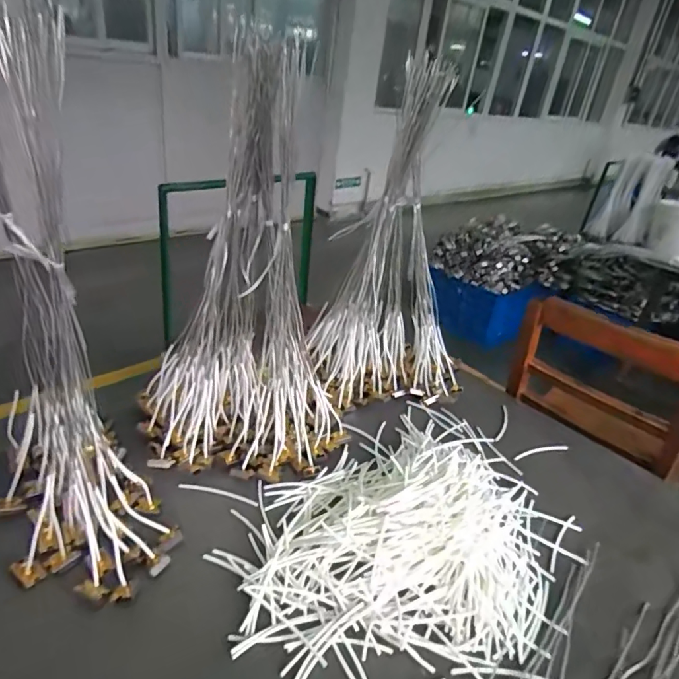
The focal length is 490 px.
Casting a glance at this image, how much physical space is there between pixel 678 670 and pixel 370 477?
44.2cm

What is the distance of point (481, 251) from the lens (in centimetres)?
265.1

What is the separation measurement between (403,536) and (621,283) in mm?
2371

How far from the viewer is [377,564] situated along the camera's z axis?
63.6 centimetres

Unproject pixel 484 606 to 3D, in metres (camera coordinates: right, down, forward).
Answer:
(0.182, 0.335, 0.613)

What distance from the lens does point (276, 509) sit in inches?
28.70

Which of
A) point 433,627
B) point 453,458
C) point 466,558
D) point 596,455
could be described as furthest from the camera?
point 596,455

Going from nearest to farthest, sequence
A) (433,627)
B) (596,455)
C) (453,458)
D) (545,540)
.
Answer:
(433,627)
(545,540)
(453,458)
(596,455)

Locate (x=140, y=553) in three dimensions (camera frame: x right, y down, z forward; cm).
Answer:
(-25.0, 26.8, 61.4)

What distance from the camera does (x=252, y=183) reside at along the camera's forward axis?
0.68m

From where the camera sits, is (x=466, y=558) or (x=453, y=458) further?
(x=453, y=458)

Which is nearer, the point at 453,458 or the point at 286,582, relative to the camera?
the point at 286,582

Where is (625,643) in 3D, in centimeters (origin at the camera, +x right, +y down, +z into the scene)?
(35.3, 37.5, 60.2)

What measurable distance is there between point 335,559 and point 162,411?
0.38 m

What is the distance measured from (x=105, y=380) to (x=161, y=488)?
1636 millimetres

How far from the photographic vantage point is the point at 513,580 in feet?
2.15

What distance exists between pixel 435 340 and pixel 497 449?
250 millimetres

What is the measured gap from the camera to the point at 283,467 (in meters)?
0.79

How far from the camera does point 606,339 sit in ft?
3.03

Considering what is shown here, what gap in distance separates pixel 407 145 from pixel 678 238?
1844 mm

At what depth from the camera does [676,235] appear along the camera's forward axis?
2081 mm

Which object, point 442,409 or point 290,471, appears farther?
point 442,409

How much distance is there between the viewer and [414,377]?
40.84 inches
